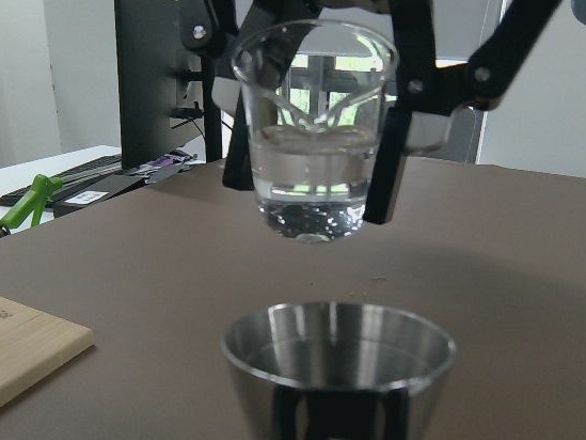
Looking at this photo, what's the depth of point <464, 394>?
approx. 42.2cm

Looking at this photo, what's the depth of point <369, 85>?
approx. 14.2cm

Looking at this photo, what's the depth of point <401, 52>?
approx. 15.7cm

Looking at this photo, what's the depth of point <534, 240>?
approx. 77.0cm

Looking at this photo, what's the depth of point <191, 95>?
approx. 120.6cm

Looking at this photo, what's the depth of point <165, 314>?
approx. 52.5cm

